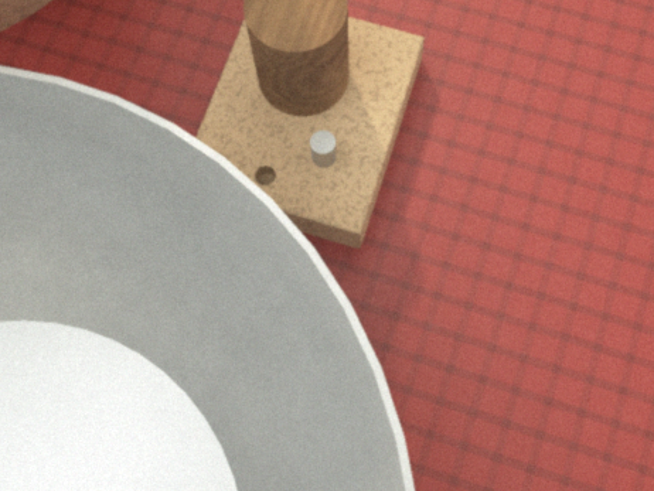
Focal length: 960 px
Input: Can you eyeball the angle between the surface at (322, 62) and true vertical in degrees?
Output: 0
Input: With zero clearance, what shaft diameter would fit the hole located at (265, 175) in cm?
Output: 0.6
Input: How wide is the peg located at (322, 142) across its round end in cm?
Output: 0.7
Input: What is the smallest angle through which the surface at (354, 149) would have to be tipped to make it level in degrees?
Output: 0
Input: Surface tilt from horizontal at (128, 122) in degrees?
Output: 88
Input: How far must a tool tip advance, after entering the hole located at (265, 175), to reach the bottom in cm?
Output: 0.6
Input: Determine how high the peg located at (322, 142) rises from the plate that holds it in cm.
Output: 1.1
